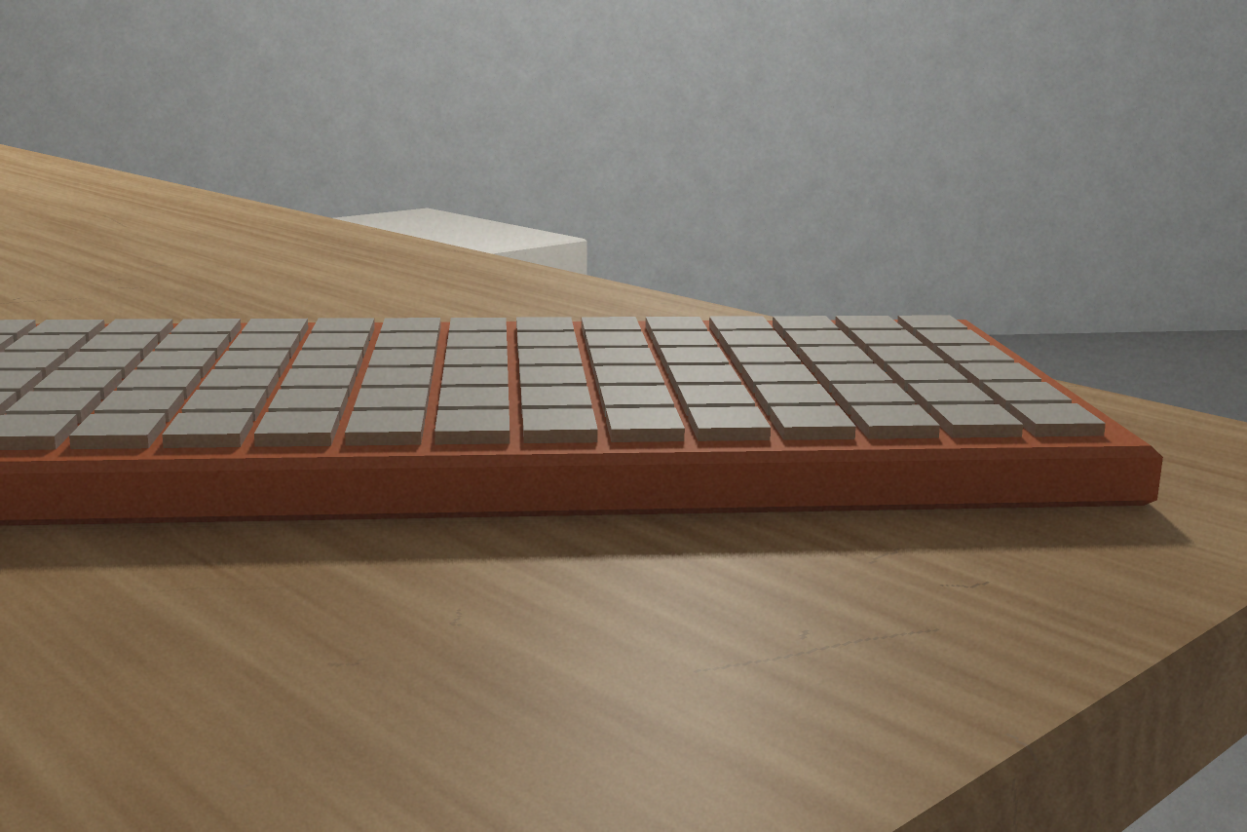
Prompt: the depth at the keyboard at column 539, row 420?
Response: Approximately 30.5 centimetres

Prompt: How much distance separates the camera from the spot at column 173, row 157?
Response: Approximately 343.8 centimetres

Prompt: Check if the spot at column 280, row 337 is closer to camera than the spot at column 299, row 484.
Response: No

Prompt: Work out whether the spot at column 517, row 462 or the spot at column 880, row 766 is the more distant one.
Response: The spot at column 517, row 462

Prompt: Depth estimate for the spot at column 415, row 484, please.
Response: Approximately 28.9 centimetres

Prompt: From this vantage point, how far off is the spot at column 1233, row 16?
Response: Approximately 372.0 centimetres

